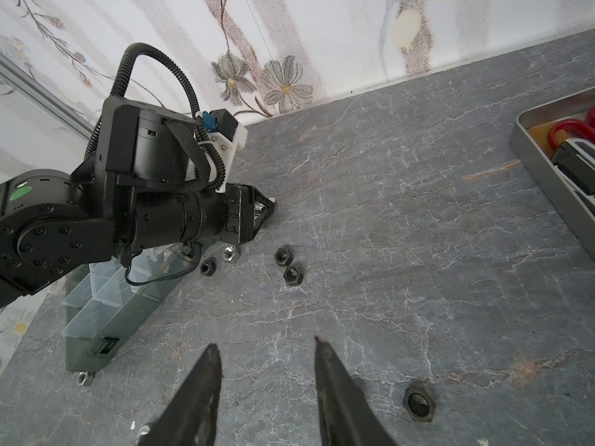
**Question:** With col = int(2 * x / width), which index would the metal tray seen at column 560, row 194 get, column 0 or column 1?
(1) column 1 (2) column 0
**Answer:** (1)

**Question:** Suppose one were moved onto the camera's line of sight to the other, both keeping their distances. Which of the hex nut seen at column 419, row 404 or the black nut seen at column 292, row 273 would do the blocking?
(1) the hex nut (2) the black nut
**Answer:** (1)

**Question:** Which fits the blank to make this true, closer to or farther from: 'the black nut seen at column 292, row 273 is ___ the camera than the hex nut seen at column 419, row 404'?
(1) closer to (2) farther from
**Answer:** (2)

